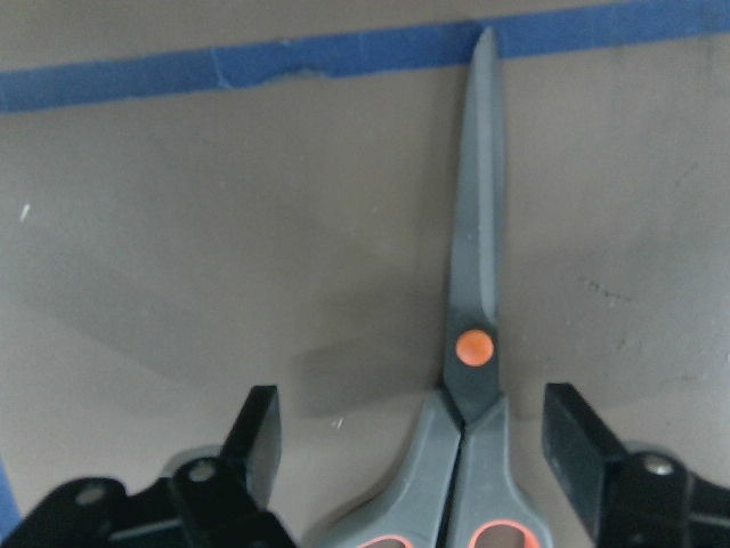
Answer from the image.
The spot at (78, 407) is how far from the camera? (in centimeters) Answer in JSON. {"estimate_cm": 16}
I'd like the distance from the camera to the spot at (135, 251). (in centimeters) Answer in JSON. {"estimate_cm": 15}
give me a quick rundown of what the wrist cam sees A pair of closed grey scissors with orange accents lies on a plain greyish-brown surface, blades pointing toward the top of the image. Strips of blue tape run along the top and at the lower left edge. Two black gripper fingers show at the bottom, one on either side of the scissors.
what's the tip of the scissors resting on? The tip is on the strip of blue tape along the top.
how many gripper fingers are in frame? Two
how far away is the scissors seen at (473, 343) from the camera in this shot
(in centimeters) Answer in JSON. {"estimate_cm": 15}
